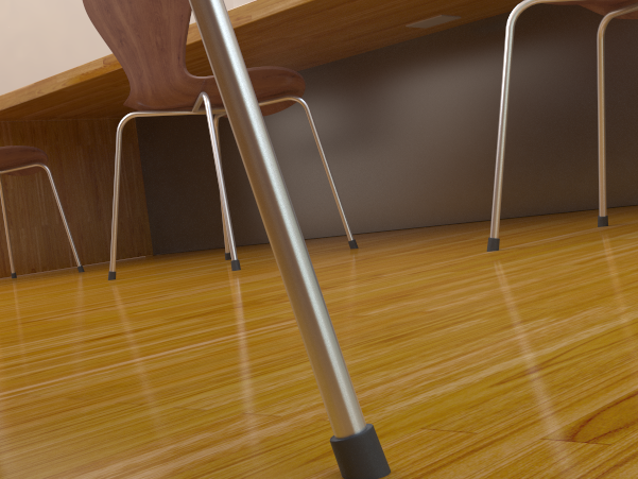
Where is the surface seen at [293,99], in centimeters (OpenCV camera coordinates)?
(-6, -31, 208)

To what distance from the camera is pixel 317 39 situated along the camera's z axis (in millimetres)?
2601

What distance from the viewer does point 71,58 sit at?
165 inches

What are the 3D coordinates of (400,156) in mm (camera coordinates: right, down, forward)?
(246, -252, 2893)

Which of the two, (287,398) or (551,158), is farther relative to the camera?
(551,158)

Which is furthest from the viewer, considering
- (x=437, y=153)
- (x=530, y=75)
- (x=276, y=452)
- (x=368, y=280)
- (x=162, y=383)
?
(x=437, y=153)

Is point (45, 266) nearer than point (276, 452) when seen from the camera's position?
No

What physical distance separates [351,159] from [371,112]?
0.55 ft

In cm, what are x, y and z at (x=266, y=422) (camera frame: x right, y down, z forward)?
(-2, 9, 44)

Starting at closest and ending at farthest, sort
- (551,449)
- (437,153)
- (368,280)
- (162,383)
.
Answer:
(551,449), (162,383), (368,280), (437,153)

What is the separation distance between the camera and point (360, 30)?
2553 mm

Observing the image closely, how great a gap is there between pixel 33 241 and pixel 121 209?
0.42 m

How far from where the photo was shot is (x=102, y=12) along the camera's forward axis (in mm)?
2011

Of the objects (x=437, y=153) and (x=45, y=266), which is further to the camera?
(x=45, y=266)

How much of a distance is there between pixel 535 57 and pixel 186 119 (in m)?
1.43

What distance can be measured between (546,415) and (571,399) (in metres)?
0.03

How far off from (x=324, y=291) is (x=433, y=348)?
0.51 m

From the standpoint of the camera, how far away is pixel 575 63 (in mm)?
2499

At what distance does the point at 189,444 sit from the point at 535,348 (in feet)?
0.76

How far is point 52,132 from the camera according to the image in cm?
343

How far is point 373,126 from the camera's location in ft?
9.68

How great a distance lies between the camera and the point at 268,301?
1070 millimetres

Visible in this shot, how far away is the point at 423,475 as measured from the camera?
1.09 ft
